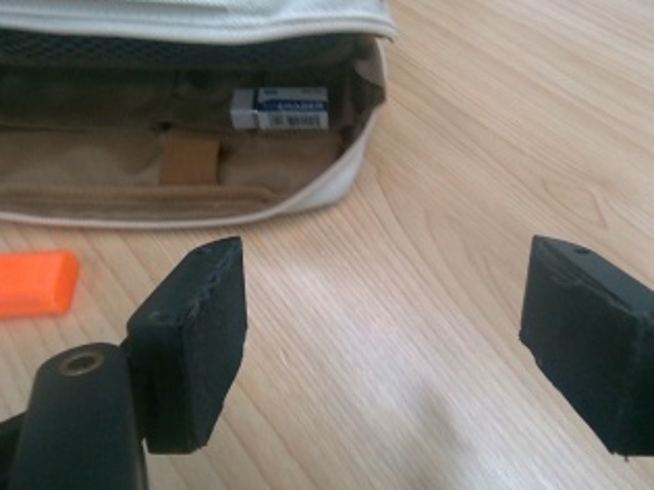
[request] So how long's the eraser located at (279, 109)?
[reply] 4.2 cm
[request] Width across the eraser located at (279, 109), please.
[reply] 1.9 cm
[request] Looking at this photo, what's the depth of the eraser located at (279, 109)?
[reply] 20.0 cm
